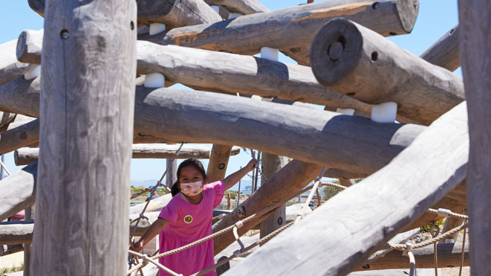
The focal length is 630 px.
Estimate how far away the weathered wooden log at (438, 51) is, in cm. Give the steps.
Edges: (454, 26), (454, 71)
True size ≈ 31.2 cm
Size in the image = 71 − 26 = 45 px
Depth = focal length × true size ÷ size in the image = 630 × 31.2 ÷ 45 = 436.8 cm
